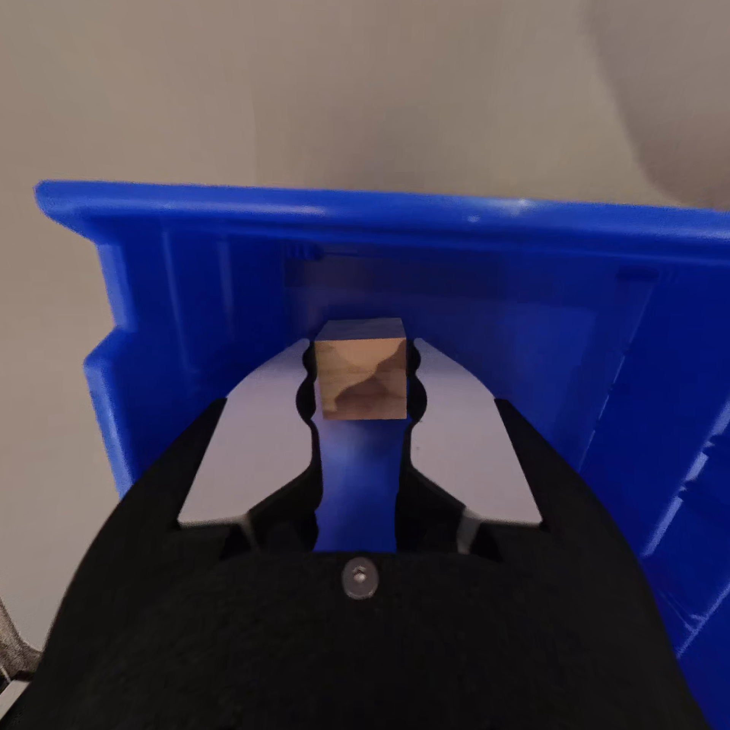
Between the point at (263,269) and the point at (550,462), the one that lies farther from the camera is the point at (263,269).
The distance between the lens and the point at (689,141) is 13.1 centimetres.
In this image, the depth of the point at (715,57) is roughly 12.0 centimetres.
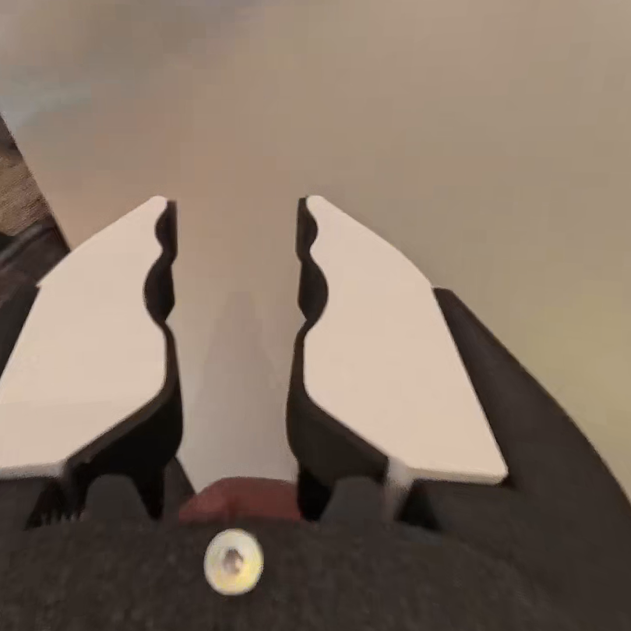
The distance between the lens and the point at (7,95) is 26.7 centimetres.
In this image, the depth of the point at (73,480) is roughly 6.2 centimetres.
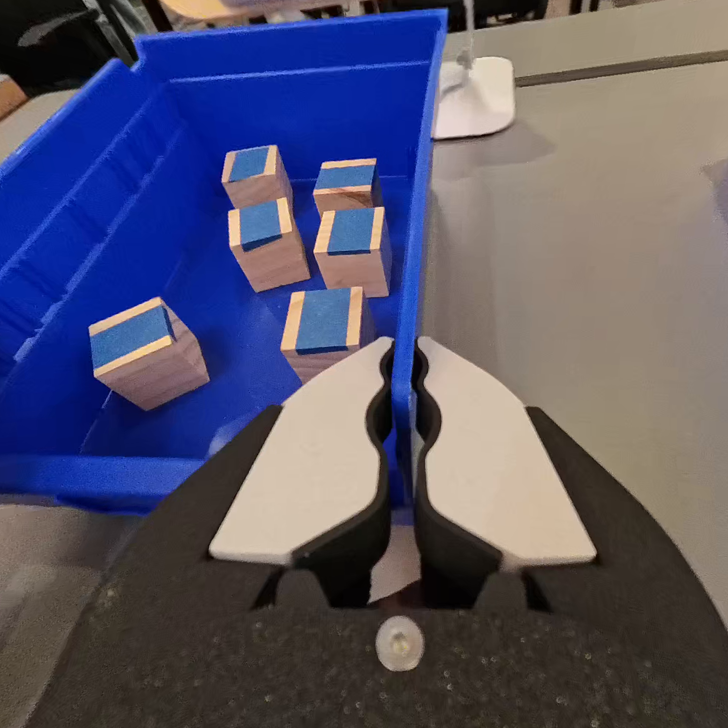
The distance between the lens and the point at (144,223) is 27.9 centimetres.
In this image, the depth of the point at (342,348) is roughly 18.9 centimetres.
